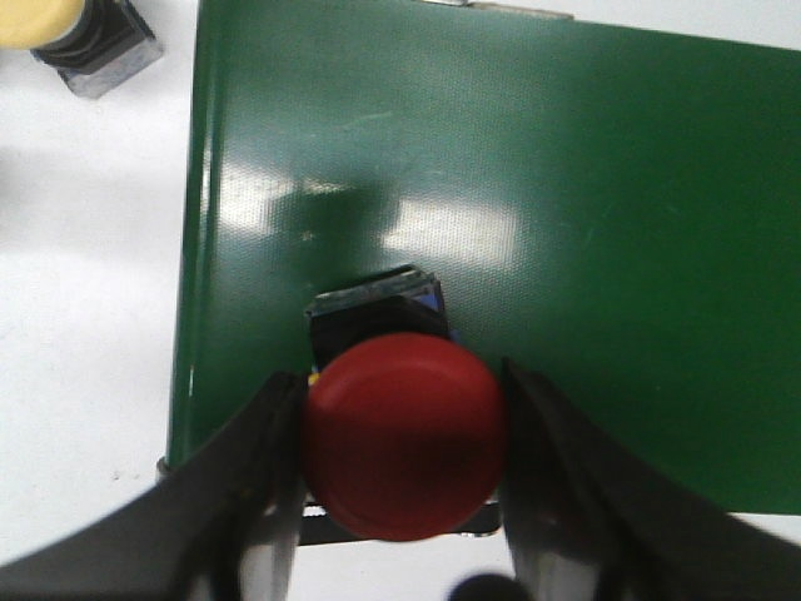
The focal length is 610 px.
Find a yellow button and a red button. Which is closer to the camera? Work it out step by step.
Yellow button: at (31, 24), depth ≈ 17.5 cm
Red button: at (404, 416), depth ≈ 11.4 cm
Compare the depths: 11.4 < 17.5
Closer to the camera: red button
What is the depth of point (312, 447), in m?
0.115
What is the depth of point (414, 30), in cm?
18.2
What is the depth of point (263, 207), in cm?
18.4
